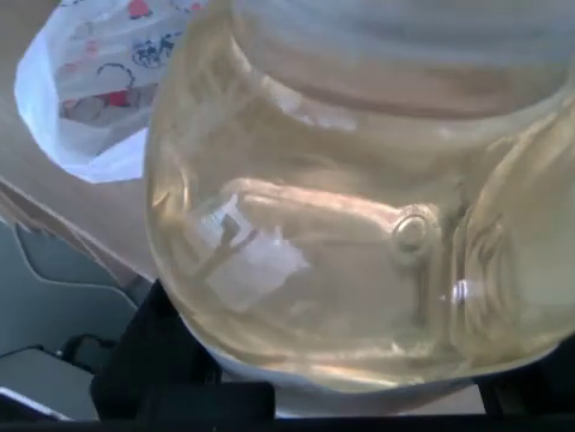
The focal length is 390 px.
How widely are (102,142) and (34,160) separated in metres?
0.142

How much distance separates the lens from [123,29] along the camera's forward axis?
0.490 meters

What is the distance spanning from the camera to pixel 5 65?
22.23 inches

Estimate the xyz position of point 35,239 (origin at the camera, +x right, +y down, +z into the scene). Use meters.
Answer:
(-0.717, 0.066, 1.135)

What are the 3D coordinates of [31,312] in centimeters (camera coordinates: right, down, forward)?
(-67.9, 25.6, 106.0)

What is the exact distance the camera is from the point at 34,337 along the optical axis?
3.401ft

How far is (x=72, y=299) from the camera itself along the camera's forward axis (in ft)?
3.556

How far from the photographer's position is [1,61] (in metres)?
0.567

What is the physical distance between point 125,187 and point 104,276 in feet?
2.363

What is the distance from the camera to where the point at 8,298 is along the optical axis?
106.7 centimetres

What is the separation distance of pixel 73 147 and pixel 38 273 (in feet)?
2.853

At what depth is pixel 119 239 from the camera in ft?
1.565

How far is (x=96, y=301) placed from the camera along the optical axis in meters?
1.087

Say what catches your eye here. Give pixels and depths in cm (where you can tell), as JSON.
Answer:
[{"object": "white shopping bag", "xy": [86, 83], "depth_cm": 48.4}, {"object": "bottle", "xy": [399, 205]}]
